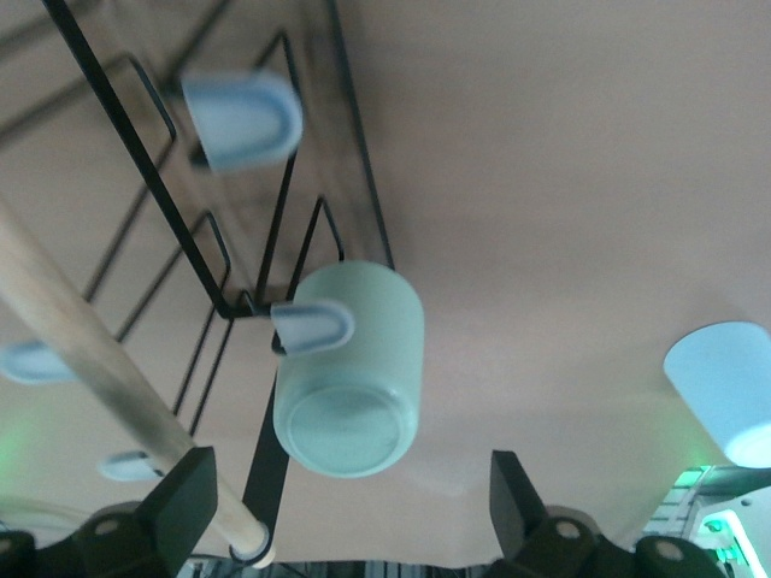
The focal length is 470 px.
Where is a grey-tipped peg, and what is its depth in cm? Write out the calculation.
Location: (311, 326)
Edge pixels: (276, 330), (354, 322)
Span in the image = √((354 − 276)² + (330 − 322)²) = 78 px
Physical span ≈ 2.6 cm
Distance from the camera = focal length × physical span / span in the image = 470 × 2.6 / 78 = 15.7 cm
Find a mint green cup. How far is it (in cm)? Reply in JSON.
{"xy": [352, 377], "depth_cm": 19.5}
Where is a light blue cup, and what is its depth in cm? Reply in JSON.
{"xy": [725, 390], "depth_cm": 32.1}
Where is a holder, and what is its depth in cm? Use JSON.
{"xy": [366, 176], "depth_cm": 27.7}
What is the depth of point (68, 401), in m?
0.429
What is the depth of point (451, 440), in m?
0.456
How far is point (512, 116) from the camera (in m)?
0.252
